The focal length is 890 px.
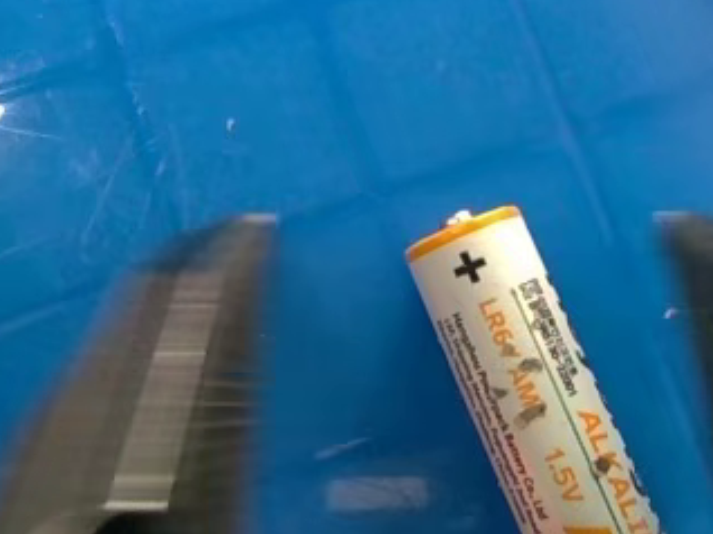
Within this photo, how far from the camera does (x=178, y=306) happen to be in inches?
3.07

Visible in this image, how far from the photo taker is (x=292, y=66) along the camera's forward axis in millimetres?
121

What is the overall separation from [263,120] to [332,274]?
0.023 m

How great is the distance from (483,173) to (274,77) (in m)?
0.032

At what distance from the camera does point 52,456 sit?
67mm

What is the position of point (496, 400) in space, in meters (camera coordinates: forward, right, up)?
(0.104, 0.016, -0.015)

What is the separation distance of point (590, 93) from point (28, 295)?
3.21 inches

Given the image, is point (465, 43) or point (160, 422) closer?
point (160, 422)

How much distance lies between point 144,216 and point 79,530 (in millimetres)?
61

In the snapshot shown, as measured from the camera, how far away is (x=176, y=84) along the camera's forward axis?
120 mm

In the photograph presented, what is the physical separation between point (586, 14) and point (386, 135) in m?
0.034

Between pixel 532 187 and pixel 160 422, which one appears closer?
pixel 160 422

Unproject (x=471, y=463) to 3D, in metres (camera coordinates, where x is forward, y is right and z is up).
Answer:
(0.117, 0.015, -0.025)

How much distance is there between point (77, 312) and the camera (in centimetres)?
11.6

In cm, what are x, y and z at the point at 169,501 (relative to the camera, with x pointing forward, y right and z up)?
(6.5, -1.4, -1.7)

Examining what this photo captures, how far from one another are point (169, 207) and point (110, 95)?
0.059ft

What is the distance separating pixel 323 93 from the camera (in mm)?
121

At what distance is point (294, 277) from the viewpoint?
0.388 feet

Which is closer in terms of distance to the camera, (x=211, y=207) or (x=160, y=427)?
(x=160, y=427)

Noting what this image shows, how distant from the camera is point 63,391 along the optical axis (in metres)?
0.070

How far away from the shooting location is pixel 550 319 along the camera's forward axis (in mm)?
104
